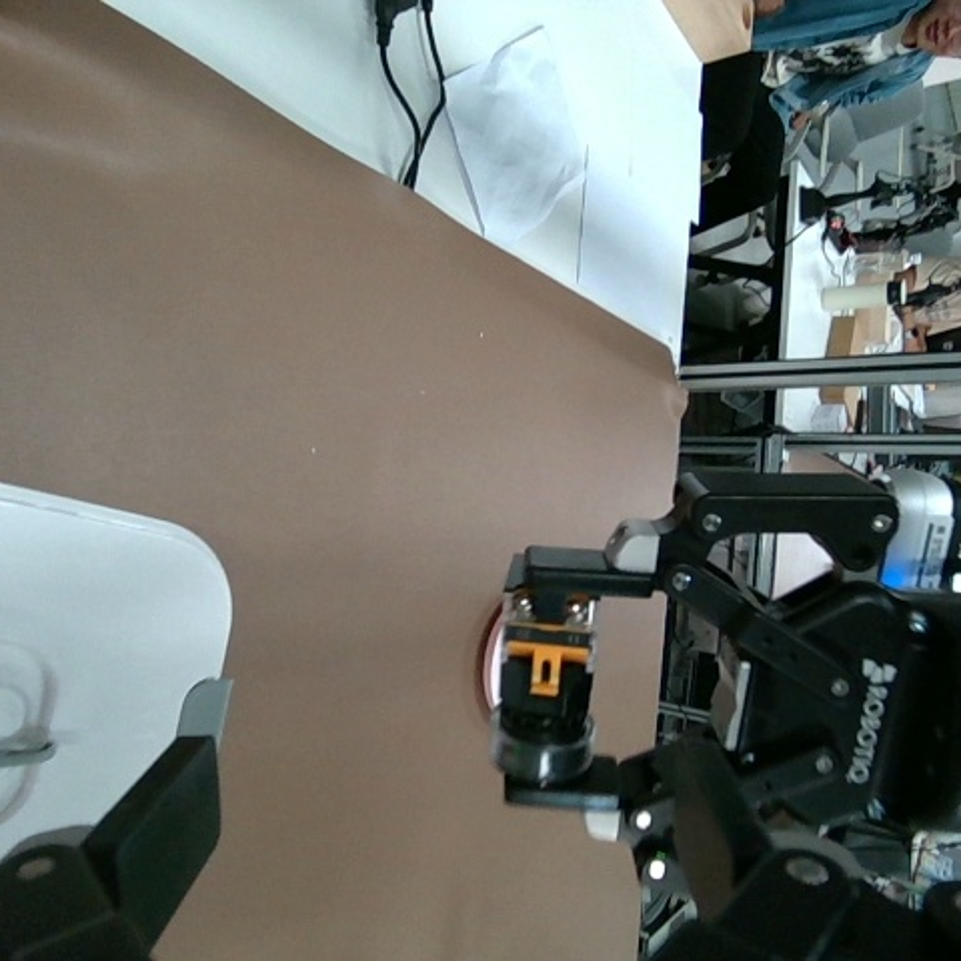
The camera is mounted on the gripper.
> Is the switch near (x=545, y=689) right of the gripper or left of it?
right
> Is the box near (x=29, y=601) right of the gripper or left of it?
left
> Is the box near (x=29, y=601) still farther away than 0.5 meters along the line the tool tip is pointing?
no
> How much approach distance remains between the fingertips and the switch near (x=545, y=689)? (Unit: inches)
2.9
